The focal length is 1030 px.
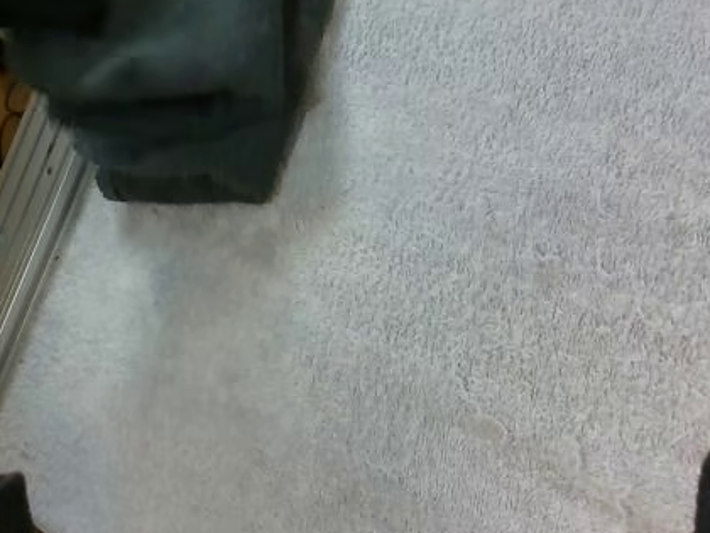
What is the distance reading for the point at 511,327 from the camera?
43.6 centimetres

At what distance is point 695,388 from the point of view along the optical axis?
38.2 cm

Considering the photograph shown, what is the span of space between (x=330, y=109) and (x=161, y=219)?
12.9cm

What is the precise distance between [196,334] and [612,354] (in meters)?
0.237

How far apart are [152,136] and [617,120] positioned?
234 mm

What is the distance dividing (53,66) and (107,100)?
3.0 cm

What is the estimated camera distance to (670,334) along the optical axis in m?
0.394

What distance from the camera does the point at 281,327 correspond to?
1.692 ft

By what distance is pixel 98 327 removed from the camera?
0.606 meters

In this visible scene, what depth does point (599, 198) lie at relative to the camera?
0.429m

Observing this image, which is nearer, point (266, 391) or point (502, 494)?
point (502, 494)

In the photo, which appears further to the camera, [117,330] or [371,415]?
[117,330]

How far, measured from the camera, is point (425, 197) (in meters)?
0.484

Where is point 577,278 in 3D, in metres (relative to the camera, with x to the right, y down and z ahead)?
(0.090, 0.005, 0.424)

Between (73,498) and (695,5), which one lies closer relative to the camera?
(695,5)

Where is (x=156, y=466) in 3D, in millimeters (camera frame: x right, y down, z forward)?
(-106, 107, 542)

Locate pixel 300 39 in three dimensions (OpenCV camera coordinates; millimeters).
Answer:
(-29, -118, 544)

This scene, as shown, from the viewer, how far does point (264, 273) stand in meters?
0.534

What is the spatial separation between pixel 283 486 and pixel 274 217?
0.142 meters

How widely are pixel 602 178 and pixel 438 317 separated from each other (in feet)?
0.299

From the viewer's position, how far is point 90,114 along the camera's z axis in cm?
53.0
